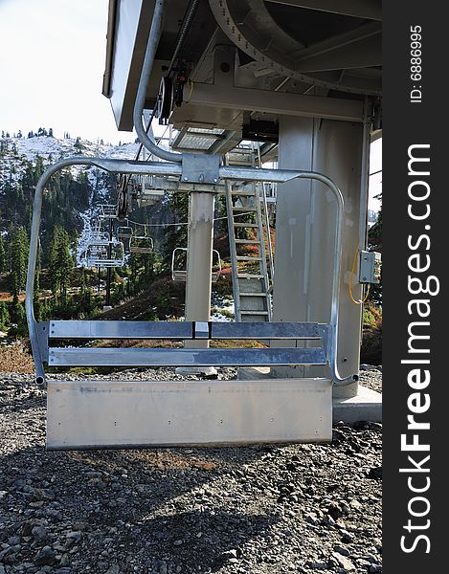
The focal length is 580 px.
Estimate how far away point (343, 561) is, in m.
2.97
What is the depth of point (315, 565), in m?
2.94
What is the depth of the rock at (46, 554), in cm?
286.0
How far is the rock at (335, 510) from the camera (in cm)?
366.9
